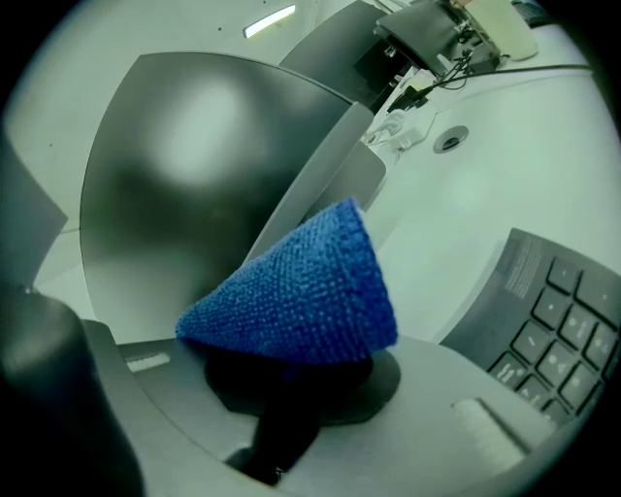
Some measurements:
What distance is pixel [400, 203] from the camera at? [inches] 7.9 inches
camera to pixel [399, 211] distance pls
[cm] 19.5 centimetres
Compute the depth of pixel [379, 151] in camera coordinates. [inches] 14.3 inches
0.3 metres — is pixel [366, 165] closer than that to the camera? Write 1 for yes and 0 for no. 1
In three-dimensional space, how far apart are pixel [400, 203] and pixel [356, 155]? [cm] 10.9 centimetres
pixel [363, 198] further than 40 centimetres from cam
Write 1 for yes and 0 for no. 0
